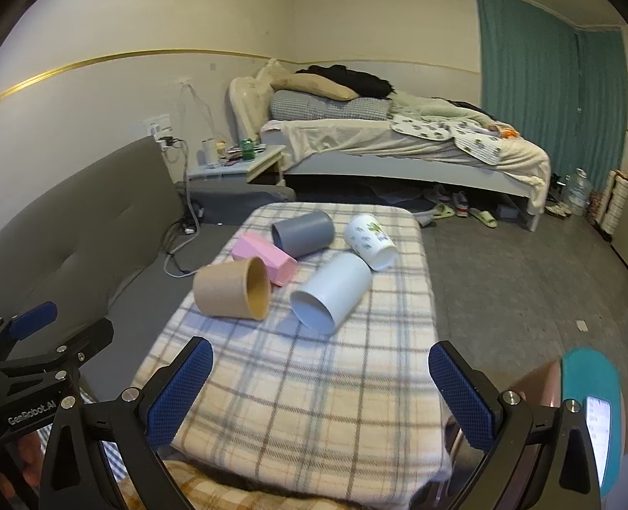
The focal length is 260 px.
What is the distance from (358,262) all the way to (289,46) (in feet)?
9.544

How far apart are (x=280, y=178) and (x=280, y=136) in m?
0.287

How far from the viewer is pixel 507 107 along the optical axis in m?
2.028

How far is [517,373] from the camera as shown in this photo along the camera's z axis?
25.63 inches

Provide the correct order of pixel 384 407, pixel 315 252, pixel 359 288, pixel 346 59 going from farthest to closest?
pixel 346 59, pixel 315 252, pixel 359 288, pixel 384 407

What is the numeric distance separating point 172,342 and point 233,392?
134mm

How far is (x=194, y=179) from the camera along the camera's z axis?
48.62 inches

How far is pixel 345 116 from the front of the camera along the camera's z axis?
1519 mm

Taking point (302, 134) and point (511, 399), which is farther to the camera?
point (302, 134)

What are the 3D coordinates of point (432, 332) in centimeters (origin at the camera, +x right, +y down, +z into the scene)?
(15.7, 10.2, 30.8)

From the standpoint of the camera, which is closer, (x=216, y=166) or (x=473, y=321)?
(x=473, y=321)

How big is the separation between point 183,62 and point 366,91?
3.918ft

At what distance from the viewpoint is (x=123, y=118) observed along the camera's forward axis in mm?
764

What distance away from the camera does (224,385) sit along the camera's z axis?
27.1 centimetres

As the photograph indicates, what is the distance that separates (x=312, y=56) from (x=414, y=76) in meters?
1.163

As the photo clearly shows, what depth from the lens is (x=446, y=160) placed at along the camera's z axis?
133.7cm

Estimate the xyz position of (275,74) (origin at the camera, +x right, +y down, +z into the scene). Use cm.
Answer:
(-33.7, -153.0, 179.5)

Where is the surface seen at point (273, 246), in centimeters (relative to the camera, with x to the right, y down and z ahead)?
(-6.5, -1.4, 41.1)

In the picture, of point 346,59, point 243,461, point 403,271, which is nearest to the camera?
point 243,461

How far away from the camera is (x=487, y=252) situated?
1236 mm

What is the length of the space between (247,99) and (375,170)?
97.4 centimetres

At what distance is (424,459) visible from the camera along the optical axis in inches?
7.02
